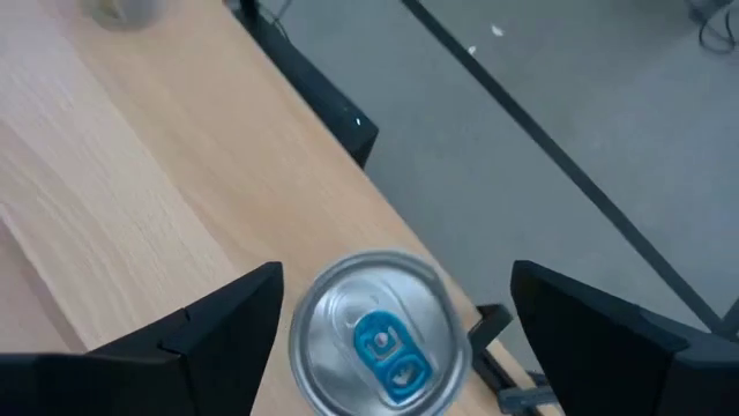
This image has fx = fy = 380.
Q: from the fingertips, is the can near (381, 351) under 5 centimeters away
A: Yep.
